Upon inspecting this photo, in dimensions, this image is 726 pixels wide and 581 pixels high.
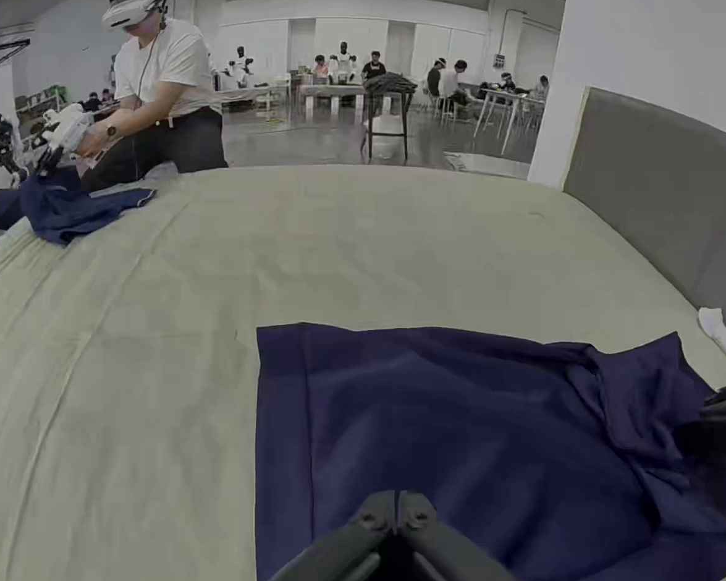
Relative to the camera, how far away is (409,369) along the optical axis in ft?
1.119

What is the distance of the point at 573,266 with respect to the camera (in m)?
0.596

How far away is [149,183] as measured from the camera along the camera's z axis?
3.110ft

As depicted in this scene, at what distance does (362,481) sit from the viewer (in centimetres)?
24.8

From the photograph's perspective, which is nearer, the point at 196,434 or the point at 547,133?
the point at 196,434

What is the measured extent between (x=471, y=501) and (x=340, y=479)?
106 millimetres

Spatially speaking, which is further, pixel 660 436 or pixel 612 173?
pixel 612 173

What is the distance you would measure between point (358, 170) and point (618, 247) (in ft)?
2.358

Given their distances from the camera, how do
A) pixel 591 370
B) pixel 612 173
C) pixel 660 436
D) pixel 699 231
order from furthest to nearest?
pixel 612 173 > pixel 699 231 > pixel 591 370 > pixel 660 436

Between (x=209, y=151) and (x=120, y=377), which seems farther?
(x=209, y=151)

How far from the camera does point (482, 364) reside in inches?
13.80

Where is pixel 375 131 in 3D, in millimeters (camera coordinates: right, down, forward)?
(83, -1405, 2925)

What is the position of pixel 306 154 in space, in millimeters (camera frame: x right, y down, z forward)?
(-563, -1330, 3288)

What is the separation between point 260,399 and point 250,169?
860 millimetres

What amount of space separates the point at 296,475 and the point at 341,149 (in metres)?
3.645

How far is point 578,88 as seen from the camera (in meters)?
1.064

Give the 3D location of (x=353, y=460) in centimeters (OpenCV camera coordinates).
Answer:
(-1.0, 13.8, 26.3)

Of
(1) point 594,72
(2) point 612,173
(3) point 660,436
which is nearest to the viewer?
(3) point 660,436

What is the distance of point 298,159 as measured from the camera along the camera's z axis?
315.7cm

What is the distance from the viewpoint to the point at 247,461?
0.890 feet

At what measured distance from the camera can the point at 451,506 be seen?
220 mm

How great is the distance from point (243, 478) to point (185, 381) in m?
0.136

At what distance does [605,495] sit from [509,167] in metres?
3.532
